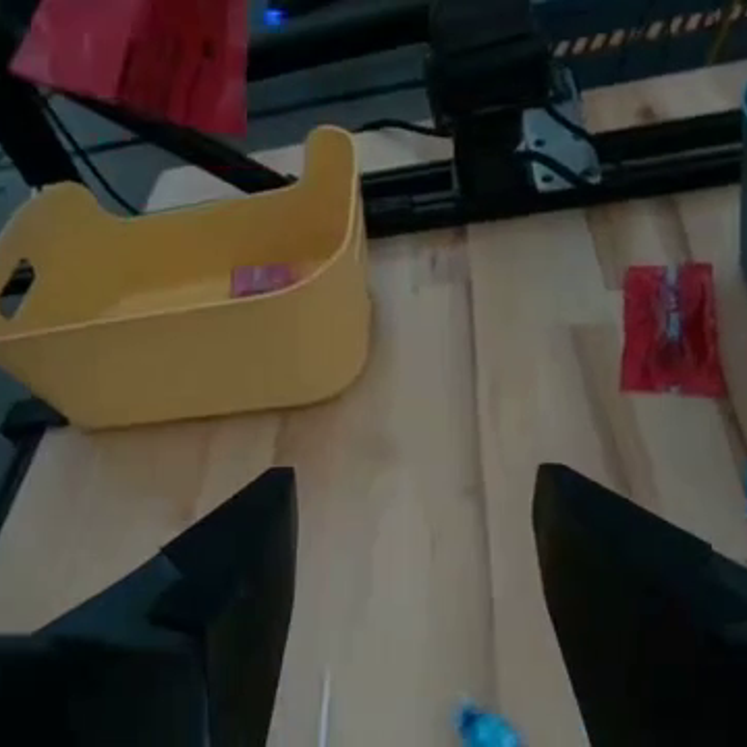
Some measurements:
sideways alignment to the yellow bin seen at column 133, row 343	5 in to the left
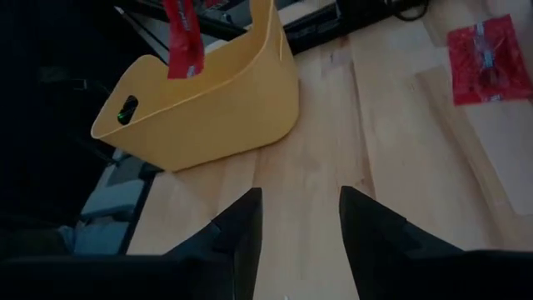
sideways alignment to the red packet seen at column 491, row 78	8 in to the right
